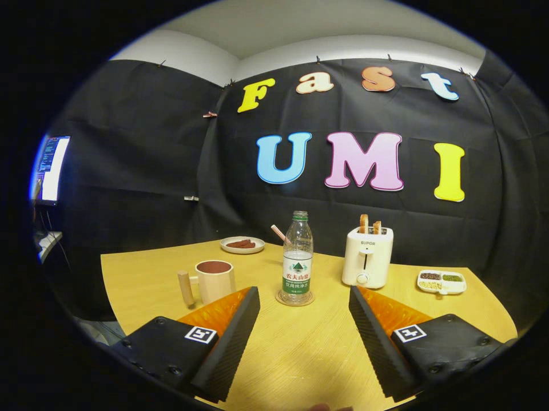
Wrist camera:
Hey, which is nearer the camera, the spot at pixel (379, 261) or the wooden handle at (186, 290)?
the wooden handle at (186, 290)
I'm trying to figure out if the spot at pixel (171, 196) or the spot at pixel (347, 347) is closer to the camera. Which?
the spot at pixel (347, 347)
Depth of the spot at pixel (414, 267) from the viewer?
0.473 metres
